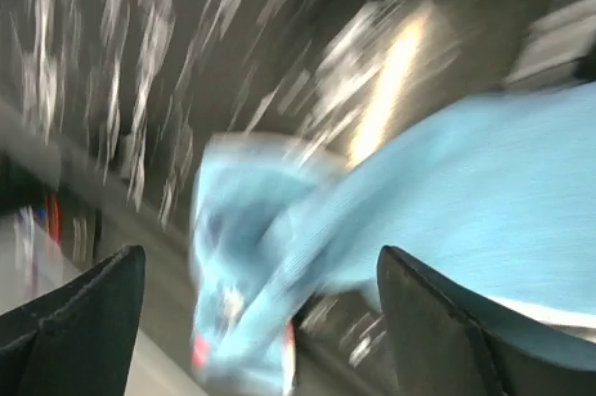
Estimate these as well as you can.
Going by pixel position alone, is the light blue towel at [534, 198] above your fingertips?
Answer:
yes
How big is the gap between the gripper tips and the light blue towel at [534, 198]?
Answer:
6.9 in
